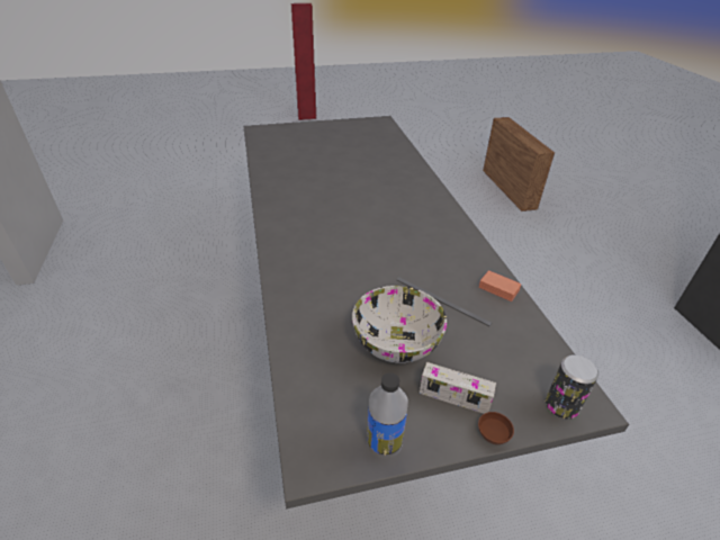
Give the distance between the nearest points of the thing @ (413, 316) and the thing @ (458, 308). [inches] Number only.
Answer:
4.0
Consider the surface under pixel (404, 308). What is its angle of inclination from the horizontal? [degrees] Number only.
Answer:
54
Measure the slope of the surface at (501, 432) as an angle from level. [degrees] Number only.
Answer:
1
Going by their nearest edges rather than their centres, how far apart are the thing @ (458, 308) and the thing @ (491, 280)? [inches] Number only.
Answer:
4.0
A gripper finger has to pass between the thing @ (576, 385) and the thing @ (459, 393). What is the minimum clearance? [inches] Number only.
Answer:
4.3
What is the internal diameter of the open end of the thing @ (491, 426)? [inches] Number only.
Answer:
2.5
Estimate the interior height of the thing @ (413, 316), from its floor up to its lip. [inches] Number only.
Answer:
3.1
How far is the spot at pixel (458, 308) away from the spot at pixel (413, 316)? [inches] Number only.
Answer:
5.2
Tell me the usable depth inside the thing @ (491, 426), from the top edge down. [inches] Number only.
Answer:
0.6
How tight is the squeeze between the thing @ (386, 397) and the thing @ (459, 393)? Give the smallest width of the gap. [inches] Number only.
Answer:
4.0
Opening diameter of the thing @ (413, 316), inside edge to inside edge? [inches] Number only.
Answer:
7.7
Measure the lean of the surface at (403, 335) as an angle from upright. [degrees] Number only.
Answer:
90
